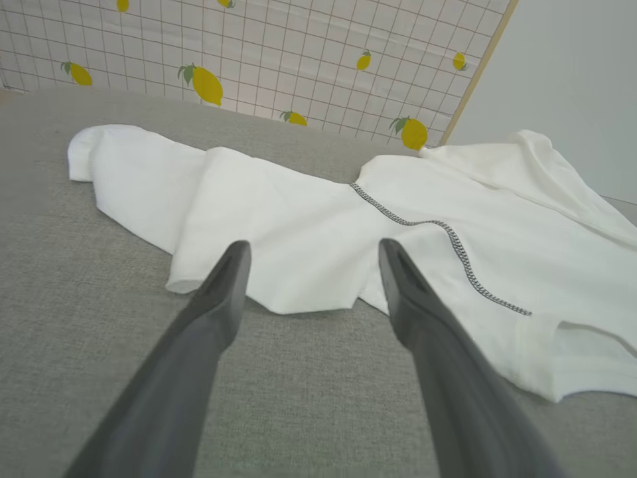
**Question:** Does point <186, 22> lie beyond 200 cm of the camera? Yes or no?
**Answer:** no

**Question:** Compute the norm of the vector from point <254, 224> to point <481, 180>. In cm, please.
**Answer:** 27.0 cm

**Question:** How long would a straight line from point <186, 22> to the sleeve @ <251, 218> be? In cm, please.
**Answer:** 76.2 cm

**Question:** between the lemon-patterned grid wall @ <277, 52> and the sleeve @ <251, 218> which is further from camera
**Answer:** the lemon-patterned grid wall

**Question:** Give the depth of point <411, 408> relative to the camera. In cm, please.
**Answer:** 17.2 cm

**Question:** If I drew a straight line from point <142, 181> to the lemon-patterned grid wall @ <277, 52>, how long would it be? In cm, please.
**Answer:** 69.9 cm

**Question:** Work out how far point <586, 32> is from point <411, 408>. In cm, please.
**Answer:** 114.8 cm

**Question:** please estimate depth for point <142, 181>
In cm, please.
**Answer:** 23.2 cm

